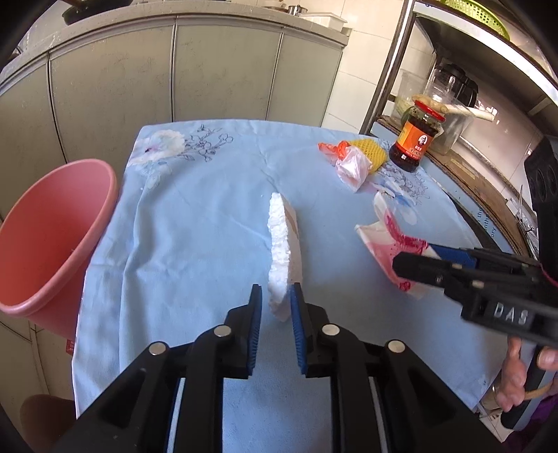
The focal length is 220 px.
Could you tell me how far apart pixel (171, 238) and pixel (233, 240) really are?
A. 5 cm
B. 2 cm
A. 5 cm
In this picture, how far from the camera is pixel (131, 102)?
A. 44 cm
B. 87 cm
A. 44 cm
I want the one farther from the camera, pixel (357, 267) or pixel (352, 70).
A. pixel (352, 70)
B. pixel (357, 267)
A. pixel (352, 70)
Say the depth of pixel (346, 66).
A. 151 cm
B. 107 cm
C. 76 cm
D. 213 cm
C. 76 cm
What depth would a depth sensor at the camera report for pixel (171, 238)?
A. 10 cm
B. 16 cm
B. 16 cm
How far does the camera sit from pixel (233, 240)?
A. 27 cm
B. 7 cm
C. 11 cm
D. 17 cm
D. 17 cm
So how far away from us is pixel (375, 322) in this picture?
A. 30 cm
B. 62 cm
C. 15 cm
C. 15 cm
